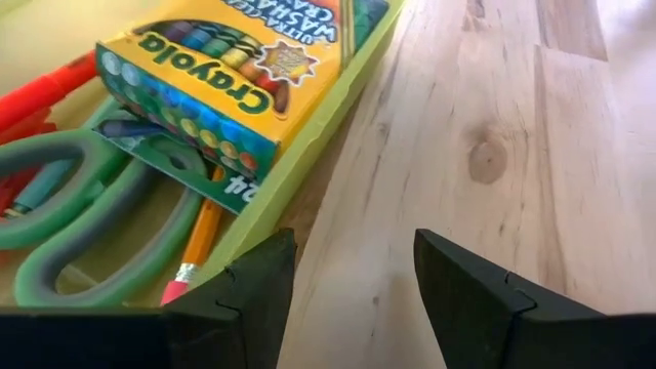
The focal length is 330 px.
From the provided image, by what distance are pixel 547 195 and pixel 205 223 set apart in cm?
14.5

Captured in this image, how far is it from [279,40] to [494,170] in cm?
10.9

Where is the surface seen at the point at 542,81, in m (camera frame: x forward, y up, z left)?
(0.188, 0.061, -0.121)

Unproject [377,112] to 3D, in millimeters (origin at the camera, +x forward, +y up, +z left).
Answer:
(165, 37, -23)

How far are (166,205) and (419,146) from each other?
0.369 feet

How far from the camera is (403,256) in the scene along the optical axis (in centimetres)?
12.6

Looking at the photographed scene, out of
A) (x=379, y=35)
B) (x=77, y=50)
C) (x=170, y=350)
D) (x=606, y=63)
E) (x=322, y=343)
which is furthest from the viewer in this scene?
(x=606, y=63)

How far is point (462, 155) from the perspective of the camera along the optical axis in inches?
6.13

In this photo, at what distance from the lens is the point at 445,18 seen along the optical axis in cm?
21.2

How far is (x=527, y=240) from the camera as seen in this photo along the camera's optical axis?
0.444 ft

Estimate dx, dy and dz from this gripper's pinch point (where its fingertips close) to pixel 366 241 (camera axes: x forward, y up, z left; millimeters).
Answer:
(19, -2, -4)

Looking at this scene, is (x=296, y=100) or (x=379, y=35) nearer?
(x=296, y=100)

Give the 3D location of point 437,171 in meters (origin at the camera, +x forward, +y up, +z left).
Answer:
(0.150, 0.007, -0.048)

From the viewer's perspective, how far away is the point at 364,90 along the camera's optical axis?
17.1 centimetres

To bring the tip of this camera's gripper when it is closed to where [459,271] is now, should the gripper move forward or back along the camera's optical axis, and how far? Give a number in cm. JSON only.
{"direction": "back", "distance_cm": 3.3}

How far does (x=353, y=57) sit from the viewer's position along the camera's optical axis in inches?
4.94

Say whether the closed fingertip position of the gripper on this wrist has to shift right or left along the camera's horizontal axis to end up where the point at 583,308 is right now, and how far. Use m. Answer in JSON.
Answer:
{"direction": "right", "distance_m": 0.037}

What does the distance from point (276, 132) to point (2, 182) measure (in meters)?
0.104

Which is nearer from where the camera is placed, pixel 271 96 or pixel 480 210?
pixel 271 96

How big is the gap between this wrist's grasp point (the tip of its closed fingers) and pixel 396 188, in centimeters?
4.2

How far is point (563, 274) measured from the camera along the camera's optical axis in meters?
0.129

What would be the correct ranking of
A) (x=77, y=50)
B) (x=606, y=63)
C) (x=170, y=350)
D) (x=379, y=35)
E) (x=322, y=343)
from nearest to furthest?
(x=170, y=350)
(x=322, y=343)
(x=379, y=35)
(x=77, y=50)
(x=606, y=63)

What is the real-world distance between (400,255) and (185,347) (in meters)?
0.099

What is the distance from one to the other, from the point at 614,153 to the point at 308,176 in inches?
6.04

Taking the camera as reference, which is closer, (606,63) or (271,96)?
(271,96)

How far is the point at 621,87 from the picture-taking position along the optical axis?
0.189 metres

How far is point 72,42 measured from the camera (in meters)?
0.179
